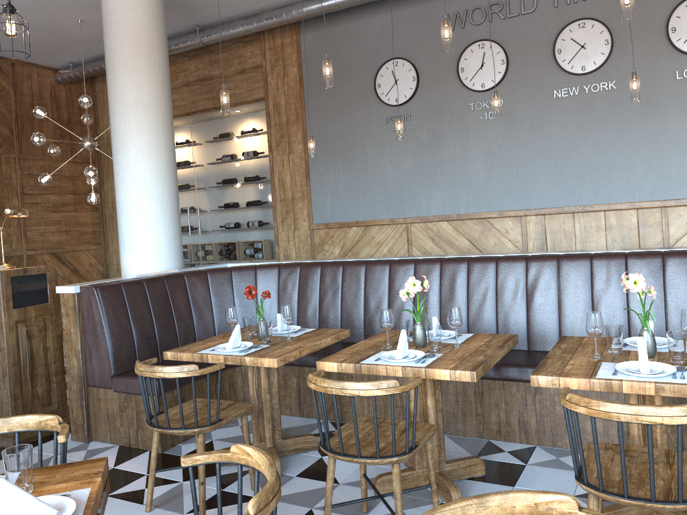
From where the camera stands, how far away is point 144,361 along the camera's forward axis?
328 cm

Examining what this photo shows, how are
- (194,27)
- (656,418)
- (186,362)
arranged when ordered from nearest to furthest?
(656,418) < (186,362) < (194,27)

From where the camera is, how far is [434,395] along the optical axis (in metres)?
3.19

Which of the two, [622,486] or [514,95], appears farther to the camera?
[514,95]

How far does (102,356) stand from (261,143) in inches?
171

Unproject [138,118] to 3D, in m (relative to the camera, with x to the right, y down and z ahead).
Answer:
(-1.93, -1.07, 5.60)

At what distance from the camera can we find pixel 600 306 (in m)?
3.92

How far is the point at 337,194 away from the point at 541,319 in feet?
12.5

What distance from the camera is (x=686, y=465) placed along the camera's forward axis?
2.24 metres

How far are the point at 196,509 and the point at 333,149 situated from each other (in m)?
5.92

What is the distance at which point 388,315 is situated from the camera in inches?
129

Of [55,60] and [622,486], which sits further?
[55,60]

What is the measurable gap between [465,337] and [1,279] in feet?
10.9

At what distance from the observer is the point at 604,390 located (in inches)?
95.7

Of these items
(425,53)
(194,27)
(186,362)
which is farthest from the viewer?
(194,27)

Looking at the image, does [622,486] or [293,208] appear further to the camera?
[293,208]

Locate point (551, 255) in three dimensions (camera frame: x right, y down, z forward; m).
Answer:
(1.46, 0.17, 4.17)

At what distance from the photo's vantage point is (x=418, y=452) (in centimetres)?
324

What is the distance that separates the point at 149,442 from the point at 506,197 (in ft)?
14.1

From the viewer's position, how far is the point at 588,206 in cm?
596

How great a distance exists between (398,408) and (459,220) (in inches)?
118

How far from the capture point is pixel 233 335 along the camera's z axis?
3570 mm

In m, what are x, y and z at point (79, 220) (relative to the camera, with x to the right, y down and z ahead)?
(-4.06, -0.17, 9.15)
